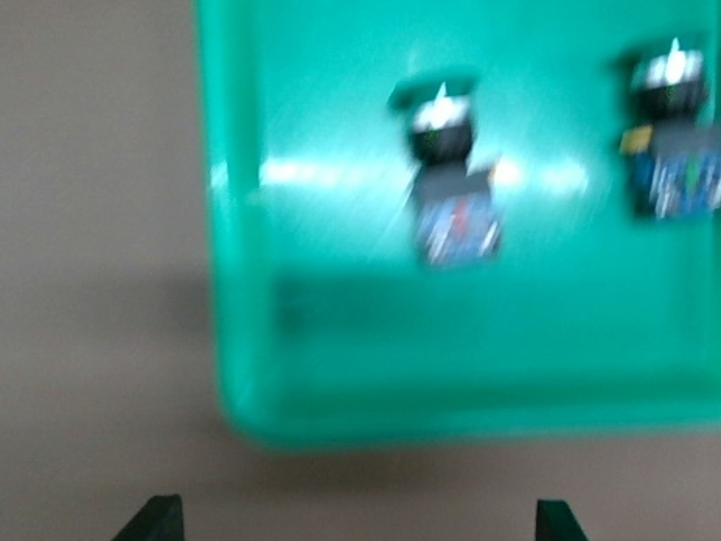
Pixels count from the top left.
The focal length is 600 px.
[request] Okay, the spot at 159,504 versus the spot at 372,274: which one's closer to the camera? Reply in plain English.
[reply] Of the two, the spot at 159,504 and the spot at 372,274, the one nearest the camera is the spot at 159,504.
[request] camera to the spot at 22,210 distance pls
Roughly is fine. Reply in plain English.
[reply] The spot at 22,210 is at a depth of 287 mm.
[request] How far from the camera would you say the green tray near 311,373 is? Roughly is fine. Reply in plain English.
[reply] The green tray near 311,373 sits 286 mm from the camera.
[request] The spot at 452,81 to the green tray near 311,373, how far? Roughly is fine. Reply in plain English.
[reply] Straight-line distance, the spot at 452,81 to the green tray near 311,373: 151 mm.
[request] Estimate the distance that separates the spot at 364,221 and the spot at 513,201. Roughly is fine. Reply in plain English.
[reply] The distance from the spot at 364,221 to the spot at 513,201 is 71 mm.
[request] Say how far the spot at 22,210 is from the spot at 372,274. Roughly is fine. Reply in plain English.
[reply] The estimated distance from the spot at 372,274 to the spot at 22,210 is 163 mm.
